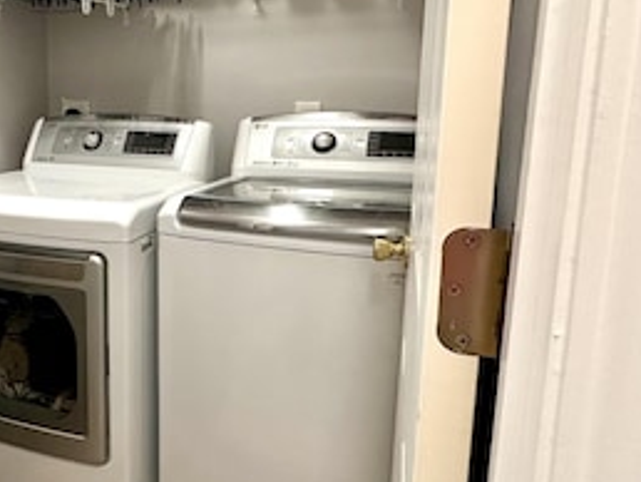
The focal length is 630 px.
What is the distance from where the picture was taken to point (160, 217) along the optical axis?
143 centimetres

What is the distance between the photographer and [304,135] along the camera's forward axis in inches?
72.9

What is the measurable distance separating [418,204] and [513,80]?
263 millimetres

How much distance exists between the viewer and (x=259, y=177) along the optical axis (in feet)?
5.91

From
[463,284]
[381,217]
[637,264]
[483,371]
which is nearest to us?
[637,264]

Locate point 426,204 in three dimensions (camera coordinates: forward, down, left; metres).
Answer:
(0.72, -0.04, -0.10)

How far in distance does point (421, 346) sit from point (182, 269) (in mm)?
892

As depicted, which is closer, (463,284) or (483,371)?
(463,284)

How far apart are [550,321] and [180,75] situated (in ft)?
6.21

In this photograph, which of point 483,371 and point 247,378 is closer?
point 483,371

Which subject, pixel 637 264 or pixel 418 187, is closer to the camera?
pixel 637 264

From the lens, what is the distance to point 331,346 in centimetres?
139

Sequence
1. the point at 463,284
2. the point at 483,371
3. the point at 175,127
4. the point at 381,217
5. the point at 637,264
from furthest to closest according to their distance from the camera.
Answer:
the point at 175,127 > the point at 381,217 > the point at 483,371 > the point at 463,284 > the point at 637,264

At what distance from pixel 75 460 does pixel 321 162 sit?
1.03 meters

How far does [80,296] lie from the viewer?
140 centimetres

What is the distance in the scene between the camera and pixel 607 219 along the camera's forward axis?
1.45 ft

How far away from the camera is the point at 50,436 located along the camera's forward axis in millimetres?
1513

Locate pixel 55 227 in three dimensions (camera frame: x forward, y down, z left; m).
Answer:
(1.36, -0.03, 0.61)

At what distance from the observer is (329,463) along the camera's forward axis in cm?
146

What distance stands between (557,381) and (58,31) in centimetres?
222

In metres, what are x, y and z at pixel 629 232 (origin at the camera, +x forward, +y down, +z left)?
(0.44, -0.01, -0.17)

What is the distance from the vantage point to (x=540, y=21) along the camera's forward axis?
45 cm

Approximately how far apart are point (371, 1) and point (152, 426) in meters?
1.42
